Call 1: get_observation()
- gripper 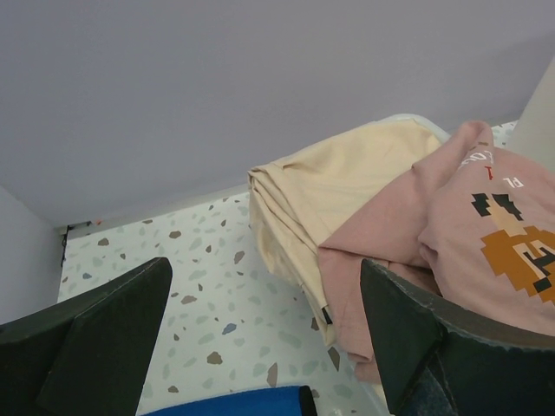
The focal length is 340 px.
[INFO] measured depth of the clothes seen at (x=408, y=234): 29 cm
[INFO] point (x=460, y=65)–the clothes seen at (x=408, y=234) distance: 36 cm
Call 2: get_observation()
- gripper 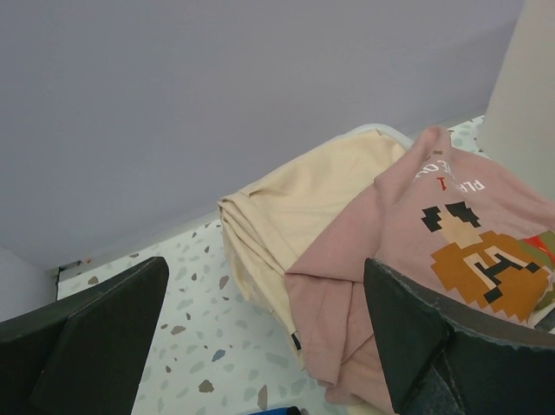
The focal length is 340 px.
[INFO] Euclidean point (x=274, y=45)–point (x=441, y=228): 29 cm
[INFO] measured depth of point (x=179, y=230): 56 cm
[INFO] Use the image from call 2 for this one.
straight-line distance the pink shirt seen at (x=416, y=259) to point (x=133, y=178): 41 cm
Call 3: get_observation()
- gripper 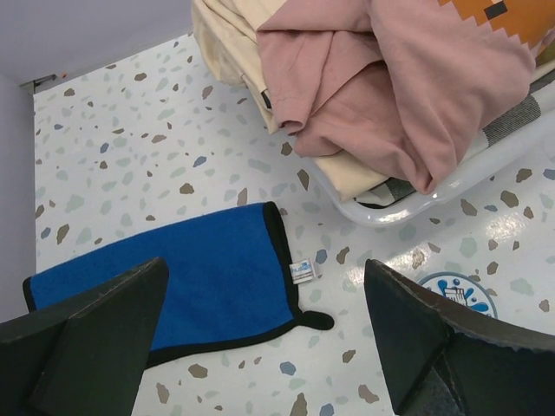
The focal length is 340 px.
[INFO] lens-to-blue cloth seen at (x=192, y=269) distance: 37 cm
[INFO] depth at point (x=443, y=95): 21 cm
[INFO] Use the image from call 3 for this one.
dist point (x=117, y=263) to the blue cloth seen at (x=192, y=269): 9 cm
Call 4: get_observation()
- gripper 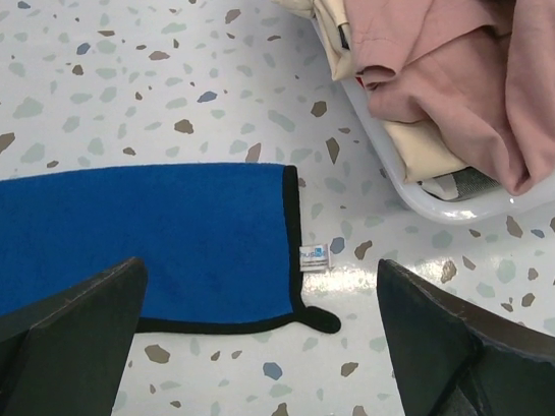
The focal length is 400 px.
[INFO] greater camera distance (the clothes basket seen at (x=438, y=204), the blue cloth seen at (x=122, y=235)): the blue cloth
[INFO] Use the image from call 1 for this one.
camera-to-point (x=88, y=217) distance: 57 cm
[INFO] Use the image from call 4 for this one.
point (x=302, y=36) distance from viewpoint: 41 cm
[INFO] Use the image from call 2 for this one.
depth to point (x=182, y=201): 55 cm
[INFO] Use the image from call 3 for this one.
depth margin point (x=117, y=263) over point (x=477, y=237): 5 cm
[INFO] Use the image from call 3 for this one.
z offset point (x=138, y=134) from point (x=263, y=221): 11 cm
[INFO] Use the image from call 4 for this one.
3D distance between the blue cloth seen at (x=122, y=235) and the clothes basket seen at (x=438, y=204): 25 cm
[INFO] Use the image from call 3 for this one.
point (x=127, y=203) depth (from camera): 42 cm
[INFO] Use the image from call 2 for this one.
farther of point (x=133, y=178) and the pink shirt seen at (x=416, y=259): point (x=133, y=178)
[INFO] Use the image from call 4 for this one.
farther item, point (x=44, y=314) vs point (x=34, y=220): point (x=34, y=220)
